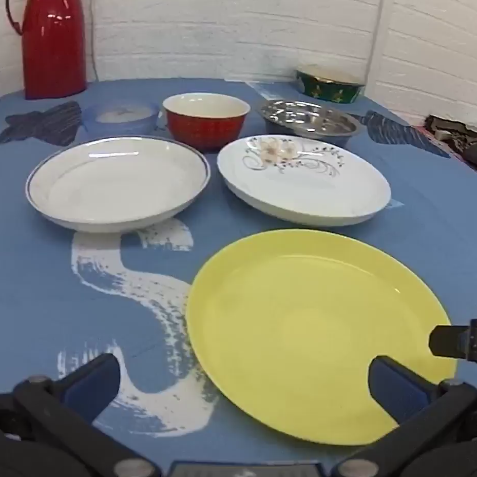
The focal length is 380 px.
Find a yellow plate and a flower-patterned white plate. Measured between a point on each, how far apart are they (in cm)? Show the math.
Yellow plate: at (308, 329), depth ~ 25.5 cm
Flower-patterned white plate: at (303, 178), depth ~ 42.3 cm
Difference across the image ~ 14.3 cm
Depth difference = 42.3 - 25.5 = 16.8 cm
Straight-line distance = sqrt(difference across the image**2 + depth difference**2) = sqrt(14.3**2 + 16.8**2) = 22.1 cm
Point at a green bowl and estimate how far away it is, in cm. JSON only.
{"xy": [329, 81], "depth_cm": 72.1}
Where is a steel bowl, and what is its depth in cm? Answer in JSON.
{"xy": [308, 120], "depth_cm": 52.4}
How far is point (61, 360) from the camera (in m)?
0.211
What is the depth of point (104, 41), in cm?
68.9
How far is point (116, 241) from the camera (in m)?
0.307
